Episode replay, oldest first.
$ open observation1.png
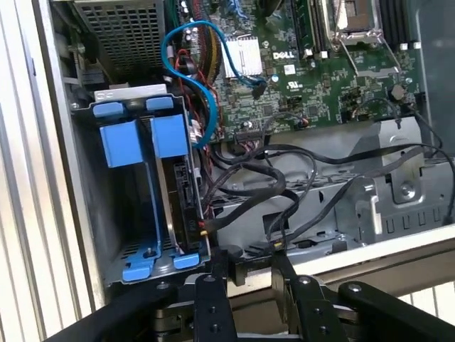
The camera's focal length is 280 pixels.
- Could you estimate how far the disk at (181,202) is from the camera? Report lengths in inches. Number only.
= 7.5
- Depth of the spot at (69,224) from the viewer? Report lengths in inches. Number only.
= 12.1
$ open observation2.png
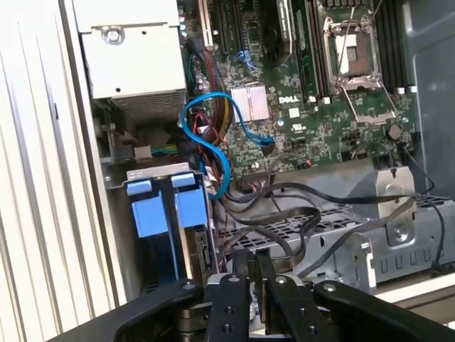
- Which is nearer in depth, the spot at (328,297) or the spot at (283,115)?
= spot at (328,297)
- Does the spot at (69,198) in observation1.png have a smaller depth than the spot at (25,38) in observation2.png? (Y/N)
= Y.
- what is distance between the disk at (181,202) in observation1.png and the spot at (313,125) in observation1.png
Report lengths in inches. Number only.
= 9.1
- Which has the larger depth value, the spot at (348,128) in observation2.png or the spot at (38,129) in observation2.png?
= spot at (348,128) in observation2.png
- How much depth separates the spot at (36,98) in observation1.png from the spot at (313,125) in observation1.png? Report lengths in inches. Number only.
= 2.1
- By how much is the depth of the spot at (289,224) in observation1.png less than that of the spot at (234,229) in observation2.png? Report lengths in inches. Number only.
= 3.9
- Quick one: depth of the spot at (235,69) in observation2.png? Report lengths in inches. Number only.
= 13.8
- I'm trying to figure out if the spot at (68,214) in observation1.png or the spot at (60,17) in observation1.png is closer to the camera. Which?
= spot at (60,17) in observation1.png
